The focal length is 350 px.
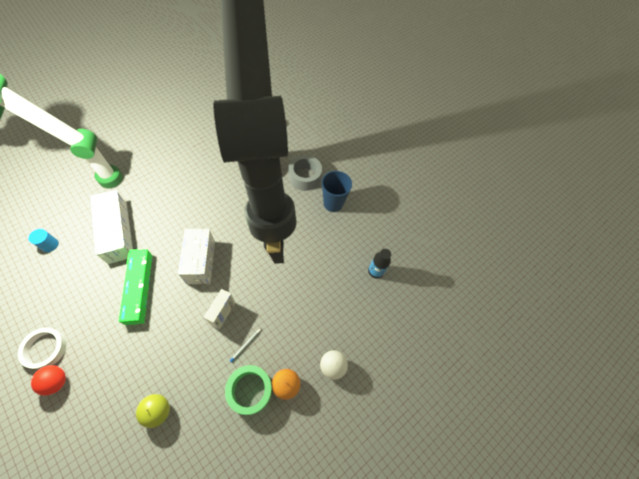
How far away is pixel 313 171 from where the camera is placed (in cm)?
116.4

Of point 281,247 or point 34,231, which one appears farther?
point 34,231

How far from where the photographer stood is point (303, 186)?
1107 millimetres

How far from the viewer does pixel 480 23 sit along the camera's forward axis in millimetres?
1609

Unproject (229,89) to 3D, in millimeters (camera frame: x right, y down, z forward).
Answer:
(-101, -169, 396)

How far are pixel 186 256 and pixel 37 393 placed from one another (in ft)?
1.404

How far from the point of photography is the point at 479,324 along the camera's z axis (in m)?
0.965

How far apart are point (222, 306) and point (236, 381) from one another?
7.00 inches

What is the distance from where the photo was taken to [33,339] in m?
0.866

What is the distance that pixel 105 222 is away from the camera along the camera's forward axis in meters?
0.959

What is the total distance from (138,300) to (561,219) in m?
1.289

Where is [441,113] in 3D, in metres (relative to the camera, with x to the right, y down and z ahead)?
(0.459, -0.474, 1.327)

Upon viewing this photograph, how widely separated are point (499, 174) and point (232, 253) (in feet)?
3.048

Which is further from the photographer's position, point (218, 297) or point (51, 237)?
point (51, 237)

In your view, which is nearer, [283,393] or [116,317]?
[283,393]

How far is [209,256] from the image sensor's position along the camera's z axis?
0.959 meters

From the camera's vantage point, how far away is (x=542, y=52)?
1542mm
